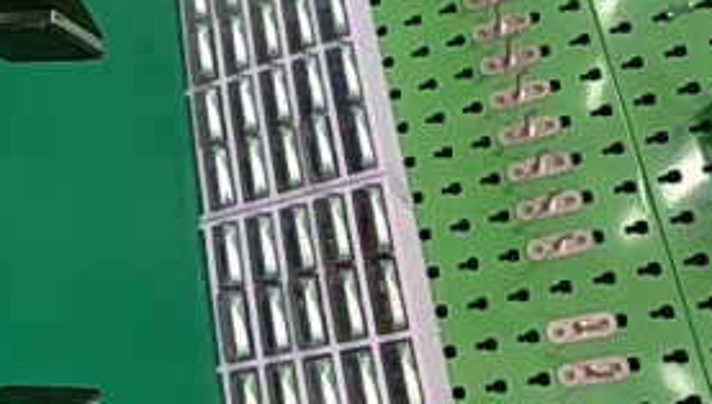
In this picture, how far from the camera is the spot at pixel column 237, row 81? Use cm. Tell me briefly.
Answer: The spot at pixel column 237, row 81 has a depth from the camera of 66.2 cm.
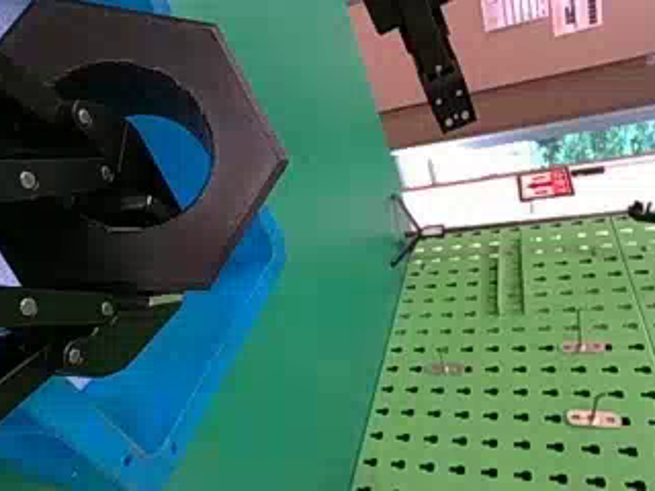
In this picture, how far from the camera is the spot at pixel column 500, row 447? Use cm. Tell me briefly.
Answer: The spot at pixel column 500, row 447 has a depth from the camera of 69.3 cm.
